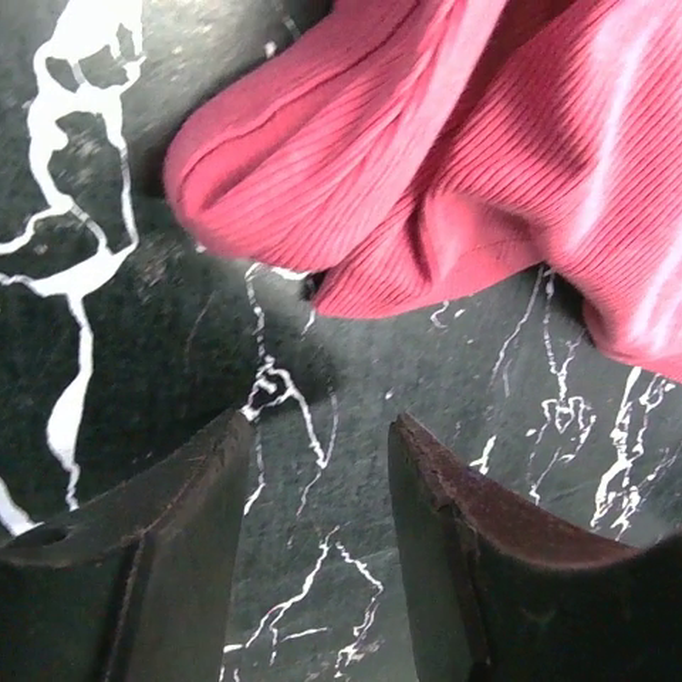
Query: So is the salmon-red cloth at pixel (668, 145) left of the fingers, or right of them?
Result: The salmon-red cloth at pixel (668, 145) lies to the gripper's right.
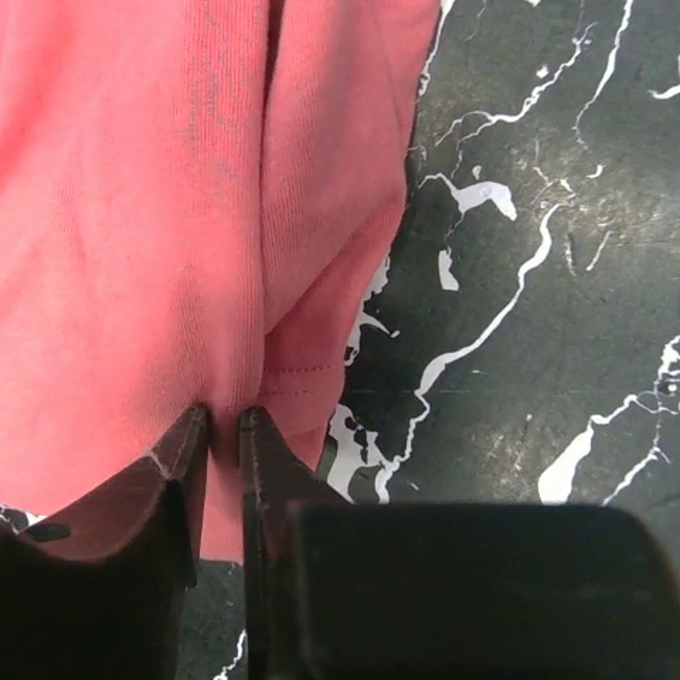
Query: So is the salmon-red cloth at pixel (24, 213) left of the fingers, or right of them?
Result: The salmon-red cloth at pixel (24, 213) lies to the gripper's left.
